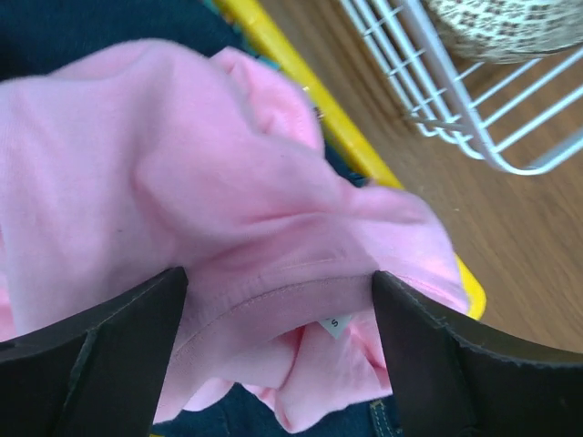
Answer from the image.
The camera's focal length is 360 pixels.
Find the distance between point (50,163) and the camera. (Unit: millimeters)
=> 121
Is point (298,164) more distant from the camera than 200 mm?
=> no
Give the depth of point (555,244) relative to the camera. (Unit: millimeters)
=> 297
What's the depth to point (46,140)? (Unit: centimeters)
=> 12.0
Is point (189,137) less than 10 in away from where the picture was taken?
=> yes
